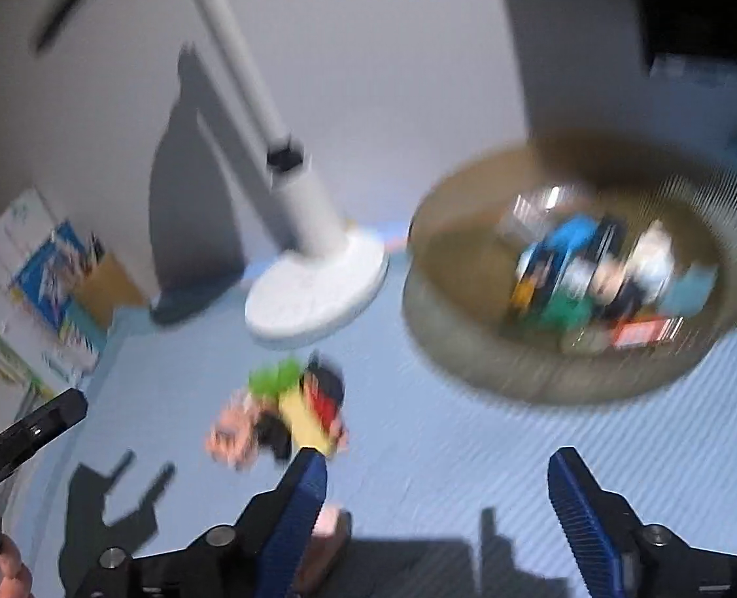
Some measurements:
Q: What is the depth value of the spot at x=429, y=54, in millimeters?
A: The camera is 331 mm from the spot at x=429, y=54.
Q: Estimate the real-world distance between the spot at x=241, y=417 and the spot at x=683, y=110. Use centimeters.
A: Roughly 50.8 cm.
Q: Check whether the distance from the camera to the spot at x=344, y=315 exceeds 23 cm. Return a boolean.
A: true
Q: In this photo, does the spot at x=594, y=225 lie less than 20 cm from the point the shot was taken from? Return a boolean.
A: false
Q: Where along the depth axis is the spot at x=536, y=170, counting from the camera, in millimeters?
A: I'd estimate 352 mm.
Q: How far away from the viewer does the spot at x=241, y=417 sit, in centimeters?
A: The depth is 28.9 cm.
